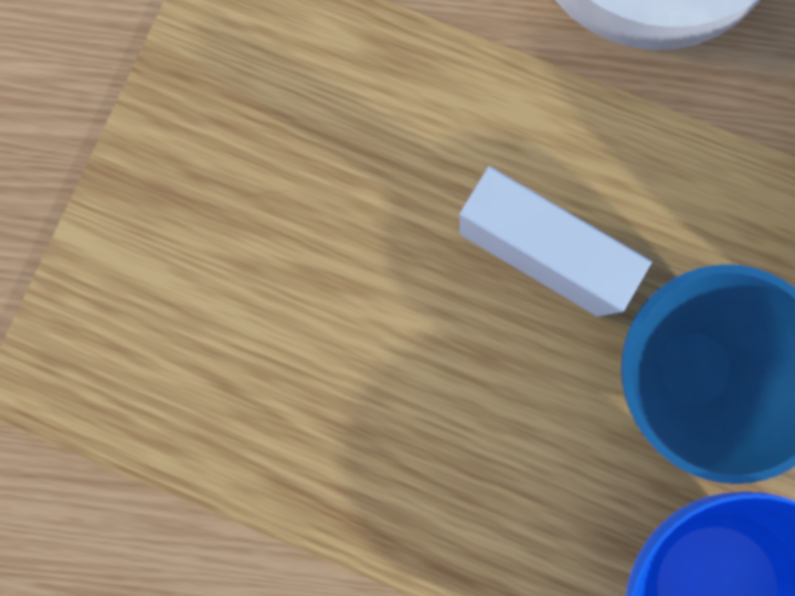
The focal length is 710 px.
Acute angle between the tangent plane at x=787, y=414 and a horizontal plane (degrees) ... 65
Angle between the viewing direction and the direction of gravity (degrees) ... 6
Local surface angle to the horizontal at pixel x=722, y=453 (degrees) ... 64
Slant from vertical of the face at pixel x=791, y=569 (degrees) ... 41
